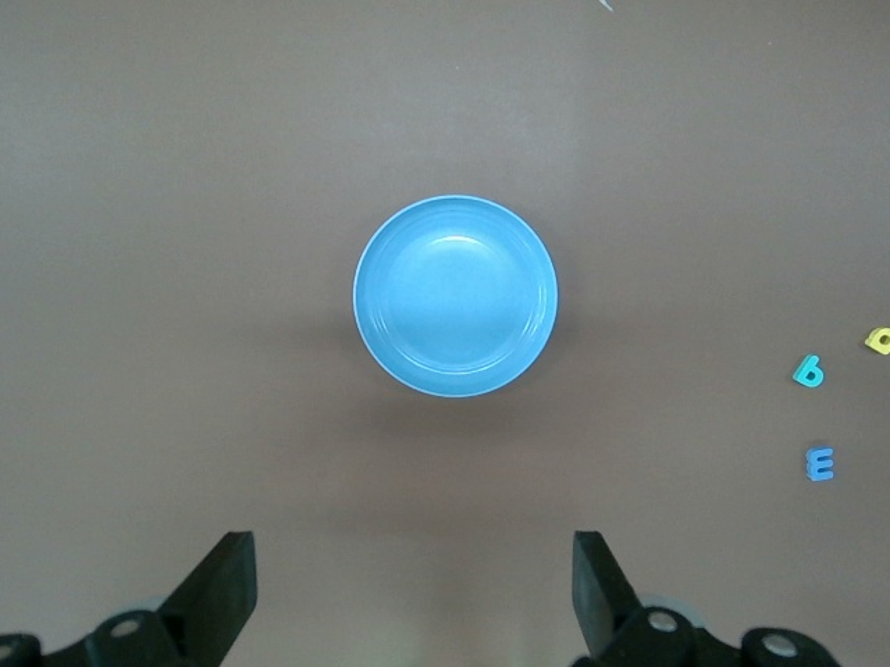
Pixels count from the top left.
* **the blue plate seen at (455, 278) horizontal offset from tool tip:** 16 mm to the right
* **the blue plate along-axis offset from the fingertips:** 380 mm
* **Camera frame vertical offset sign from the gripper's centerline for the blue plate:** up
